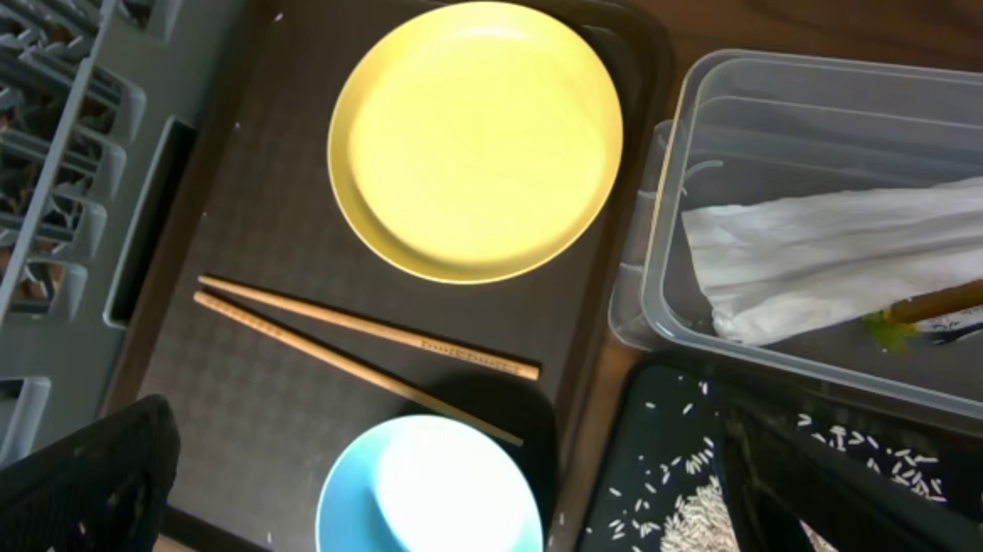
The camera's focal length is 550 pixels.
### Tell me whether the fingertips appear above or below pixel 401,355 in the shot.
below

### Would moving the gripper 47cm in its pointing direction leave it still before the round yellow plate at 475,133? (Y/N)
N

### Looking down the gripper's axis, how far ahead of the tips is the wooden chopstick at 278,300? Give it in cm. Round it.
25cm

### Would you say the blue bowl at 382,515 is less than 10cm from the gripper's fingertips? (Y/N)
N

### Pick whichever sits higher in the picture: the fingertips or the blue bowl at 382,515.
the fingertips

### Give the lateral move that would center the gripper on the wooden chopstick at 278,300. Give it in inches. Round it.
4in to the left

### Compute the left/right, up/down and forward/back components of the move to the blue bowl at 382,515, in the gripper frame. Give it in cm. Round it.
3cm to the left, 21cm down, 16cm forward

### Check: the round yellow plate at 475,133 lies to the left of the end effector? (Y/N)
N

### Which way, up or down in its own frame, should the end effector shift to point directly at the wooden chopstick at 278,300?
down

